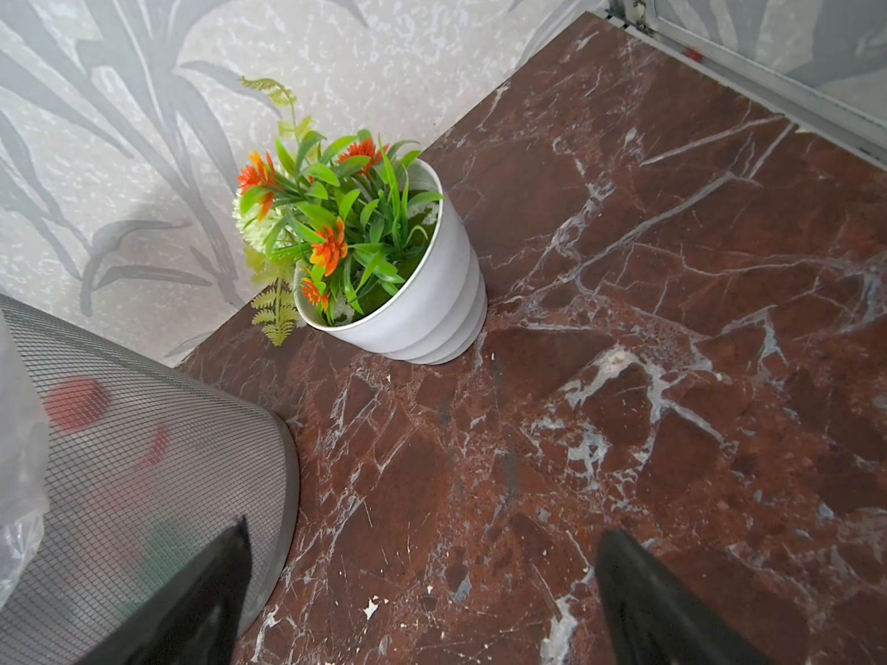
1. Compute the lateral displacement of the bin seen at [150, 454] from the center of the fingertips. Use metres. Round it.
0.18m to the left.
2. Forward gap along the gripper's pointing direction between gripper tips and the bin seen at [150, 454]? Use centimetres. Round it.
About 14cm.
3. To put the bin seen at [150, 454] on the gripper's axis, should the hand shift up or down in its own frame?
Down.
